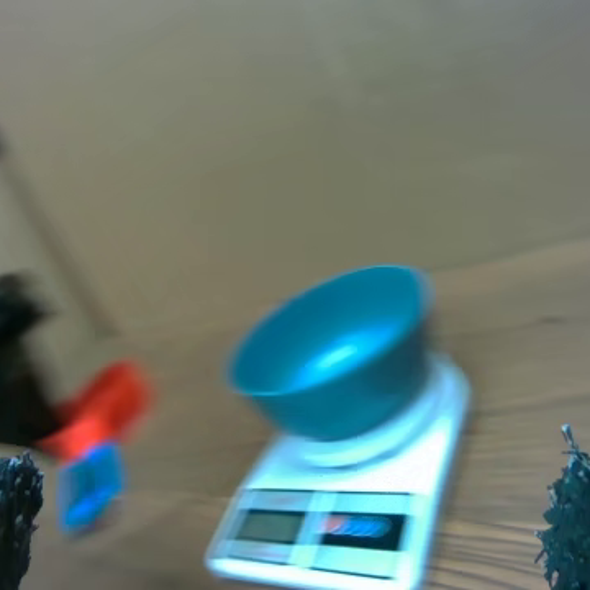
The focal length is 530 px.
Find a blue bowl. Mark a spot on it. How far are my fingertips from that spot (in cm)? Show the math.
Where the fingertips would meet: pixel (299, 487), depth ≈ 9.5 cm
Blue bowl: pixel (307, 353), depth ≈ 48.2 cm
Ahead = object depth - fingertip depth = 48.2 - 9.5 = 38.7 cm
Right of the fingertips ≈ 0.6 cm
Down from the fingertips ≈ 2.0 cm
Distance = sqrt(ahead^2 + right^2 + down^2) = sqrt(38.7^2 + 0.6^2 + 2.0^2) = 38.8 cm
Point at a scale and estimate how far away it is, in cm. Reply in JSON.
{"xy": [328, 523], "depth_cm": 34.5}
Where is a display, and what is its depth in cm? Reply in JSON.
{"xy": [269, 525], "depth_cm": 37.0}
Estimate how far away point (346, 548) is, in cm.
32.2
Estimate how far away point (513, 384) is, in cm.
41.2
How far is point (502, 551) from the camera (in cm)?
29.3
